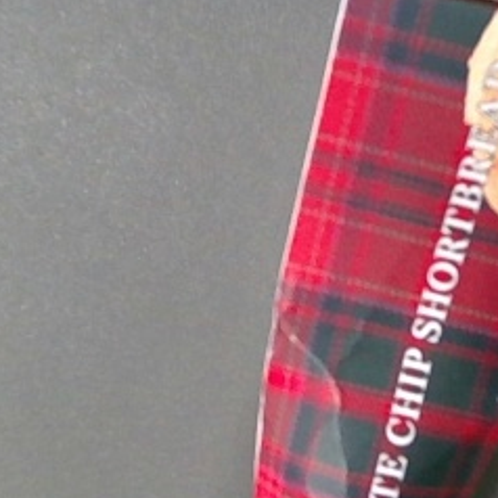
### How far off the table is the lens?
199 mm

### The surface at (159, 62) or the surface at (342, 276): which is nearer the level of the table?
the surface at (159, 62)

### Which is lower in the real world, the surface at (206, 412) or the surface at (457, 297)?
the surface at (206, 412)

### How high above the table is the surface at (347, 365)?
88 mm

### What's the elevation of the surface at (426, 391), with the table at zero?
88 mm

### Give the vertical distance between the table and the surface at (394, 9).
86 mm

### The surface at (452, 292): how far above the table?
87 mm

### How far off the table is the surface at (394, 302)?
88 mm

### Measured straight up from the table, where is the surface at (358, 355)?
88 mm

